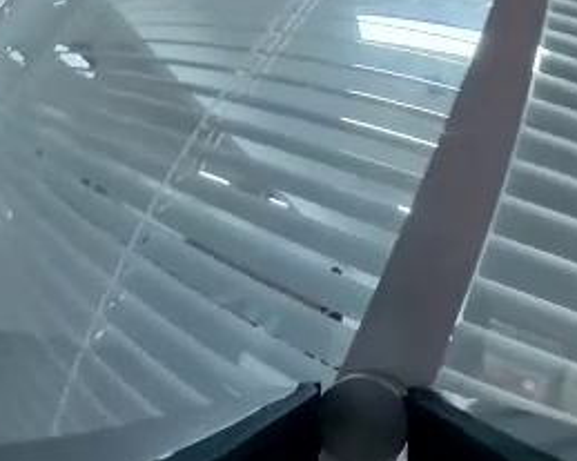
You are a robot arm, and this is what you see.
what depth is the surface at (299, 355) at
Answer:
Approximately 14.2 centimetres
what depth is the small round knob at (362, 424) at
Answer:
Approximately 10.6 centimetres
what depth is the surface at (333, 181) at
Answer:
Approximately 16.0 centimetres
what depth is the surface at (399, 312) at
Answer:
Approximately 12.0 centimetres
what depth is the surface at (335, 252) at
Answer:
Approximately 14.7 centimetres
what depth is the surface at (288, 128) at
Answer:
Approximately 18.2 centimetres
